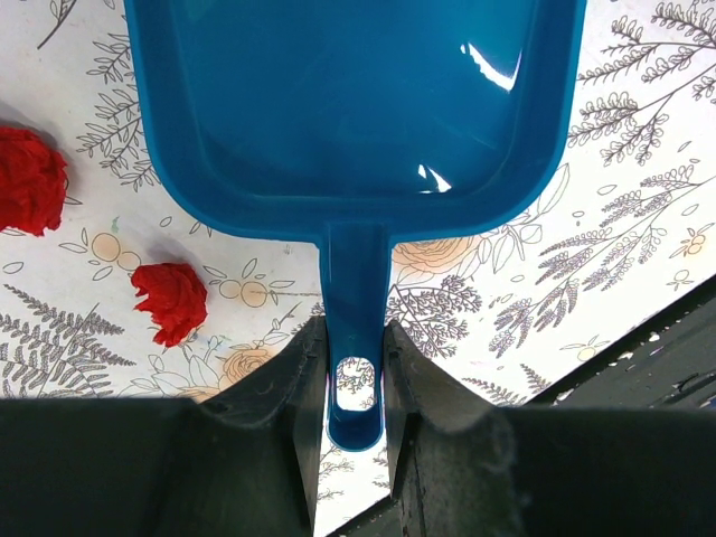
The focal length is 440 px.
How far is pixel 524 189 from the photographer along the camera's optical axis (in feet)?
0.422

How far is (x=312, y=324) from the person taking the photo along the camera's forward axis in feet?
0.439

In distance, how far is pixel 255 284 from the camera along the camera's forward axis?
0.600 feet

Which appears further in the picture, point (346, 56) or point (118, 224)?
point (118, 224)

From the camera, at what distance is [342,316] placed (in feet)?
0.443

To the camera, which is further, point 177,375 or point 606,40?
point 177,375

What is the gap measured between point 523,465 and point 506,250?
0.508 ft

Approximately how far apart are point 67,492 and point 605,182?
0.183 metres

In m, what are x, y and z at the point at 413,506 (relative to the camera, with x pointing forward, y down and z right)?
(0.068, 0.036, 0.008)

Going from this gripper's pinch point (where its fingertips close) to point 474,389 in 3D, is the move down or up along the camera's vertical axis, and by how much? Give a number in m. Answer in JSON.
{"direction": "down", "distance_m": 0.038}

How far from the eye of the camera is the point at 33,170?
0.145 meters

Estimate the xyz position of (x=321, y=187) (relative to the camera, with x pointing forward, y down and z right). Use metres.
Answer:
(0.145, -0.028, -0.013)

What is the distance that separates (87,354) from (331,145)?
0.152 meters

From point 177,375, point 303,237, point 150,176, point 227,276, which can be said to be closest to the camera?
point 303,237

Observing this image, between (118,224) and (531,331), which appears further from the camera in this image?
(531,331)

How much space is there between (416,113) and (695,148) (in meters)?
0.107

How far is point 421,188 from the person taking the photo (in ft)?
0.477

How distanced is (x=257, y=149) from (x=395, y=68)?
0.050 meters

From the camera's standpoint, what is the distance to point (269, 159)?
0.464 ft

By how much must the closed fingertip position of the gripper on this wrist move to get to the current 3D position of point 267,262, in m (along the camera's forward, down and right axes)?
(0.029, -0.023, -0.035)

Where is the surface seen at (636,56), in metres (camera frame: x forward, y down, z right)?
(0.143, -0.072, 0.092)

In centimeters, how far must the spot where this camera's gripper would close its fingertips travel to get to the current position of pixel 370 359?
1.5

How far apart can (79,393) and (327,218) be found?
0.540ft

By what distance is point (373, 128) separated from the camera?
14.0 cm

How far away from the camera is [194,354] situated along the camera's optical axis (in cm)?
20.0

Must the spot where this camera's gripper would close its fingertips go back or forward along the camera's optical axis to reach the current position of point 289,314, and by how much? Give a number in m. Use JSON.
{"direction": "forward", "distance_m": 0.041}

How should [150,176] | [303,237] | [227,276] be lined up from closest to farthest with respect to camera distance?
[303,237] → [150,176] → [227,276]
